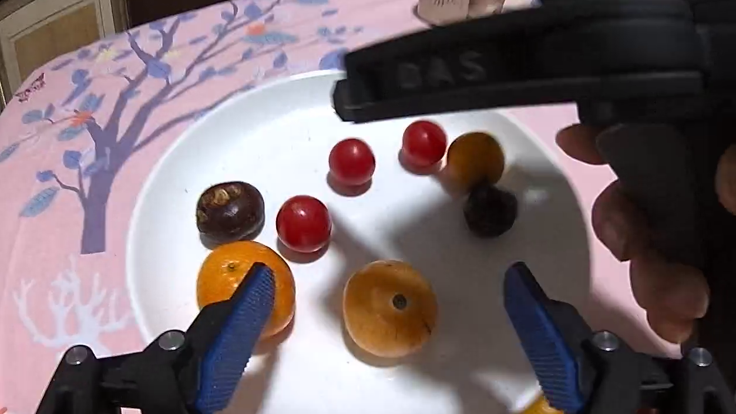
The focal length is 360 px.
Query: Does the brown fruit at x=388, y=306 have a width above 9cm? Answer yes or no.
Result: No.
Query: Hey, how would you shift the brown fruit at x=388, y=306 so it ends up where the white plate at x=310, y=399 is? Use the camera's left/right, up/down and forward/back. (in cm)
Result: 3.5cm to the left, 4.6cm down, 0.7cm back.
